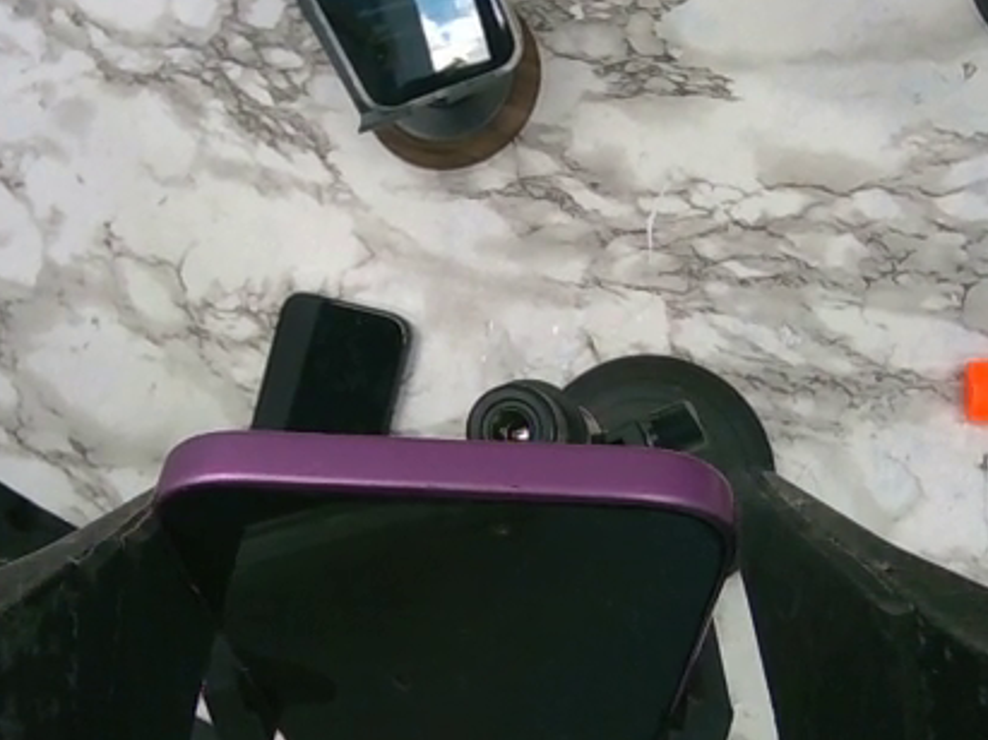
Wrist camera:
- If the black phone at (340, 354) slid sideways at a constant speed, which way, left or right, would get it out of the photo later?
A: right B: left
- A
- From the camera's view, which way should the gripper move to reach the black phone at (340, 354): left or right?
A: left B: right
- A
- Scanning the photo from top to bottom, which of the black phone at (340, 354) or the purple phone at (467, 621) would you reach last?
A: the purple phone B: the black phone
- A
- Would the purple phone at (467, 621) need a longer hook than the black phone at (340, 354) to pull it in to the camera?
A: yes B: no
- B
